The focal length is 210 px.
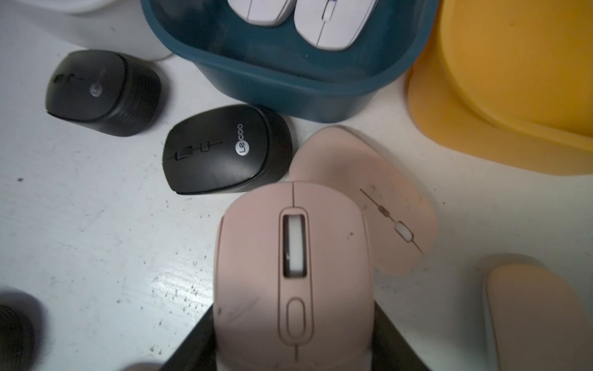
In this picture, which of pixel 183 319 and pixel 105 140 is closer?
pixel 183 319

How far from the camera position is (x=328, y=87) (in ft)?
0.339

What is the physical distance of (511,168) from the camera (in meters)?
0.159

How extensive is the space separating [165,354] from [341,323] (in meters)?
0.159

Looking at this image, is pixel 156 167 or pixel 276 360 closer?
pixel 276 360

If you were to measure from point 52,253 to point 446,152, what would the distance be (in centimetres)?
32.3

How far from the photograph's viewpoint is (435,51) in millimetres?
111

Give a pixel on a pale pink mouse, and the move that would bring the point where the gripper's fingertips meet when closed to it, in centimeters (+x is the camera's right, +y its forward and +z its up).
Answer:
(293, 273), offset (-0.1, -2.7, 2.3)

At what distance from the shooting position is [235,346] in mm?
64

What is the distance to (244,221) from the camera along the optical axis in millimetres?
76

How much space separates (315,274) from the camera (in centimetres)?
6.8

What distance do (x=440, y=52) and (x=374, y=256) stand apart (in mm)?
113

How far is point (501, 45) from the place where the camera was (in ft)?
0.544

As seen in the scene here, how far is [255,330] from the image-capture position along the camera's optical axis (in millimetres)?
64

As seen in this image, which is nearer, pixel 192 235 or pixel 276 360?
pixel 276 360

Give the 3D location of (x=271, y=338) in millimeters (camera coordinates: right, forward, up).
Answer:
(-7, 63, -44)

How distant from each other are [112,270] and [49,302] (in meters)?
0.053

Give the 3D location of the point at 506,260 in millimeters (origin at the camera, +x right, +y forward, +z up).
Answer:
(154, 151, -52)
